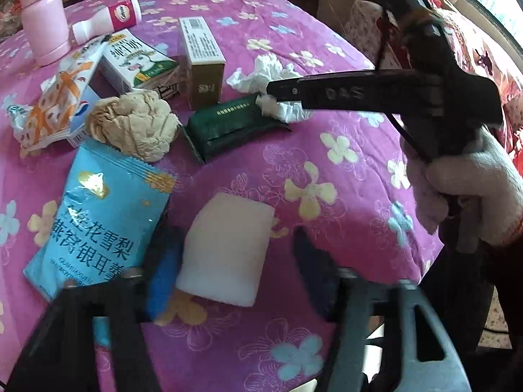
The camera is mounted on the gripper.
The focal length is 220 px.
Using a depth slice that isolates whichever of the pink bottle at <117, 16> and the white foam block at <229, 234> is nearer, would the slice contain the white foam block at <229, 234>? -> yes
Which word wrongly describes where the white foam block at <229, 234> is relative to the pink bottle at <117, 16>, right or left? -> left
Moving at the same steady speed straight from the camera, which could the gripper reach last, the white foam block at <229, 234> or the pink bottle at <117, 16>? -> the pink bottle
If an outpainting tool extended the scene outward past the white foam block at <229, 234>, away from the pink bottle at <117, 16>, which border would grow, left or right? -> right
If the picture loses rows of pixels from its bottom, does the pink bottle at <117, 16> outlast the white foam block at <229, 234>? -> yes
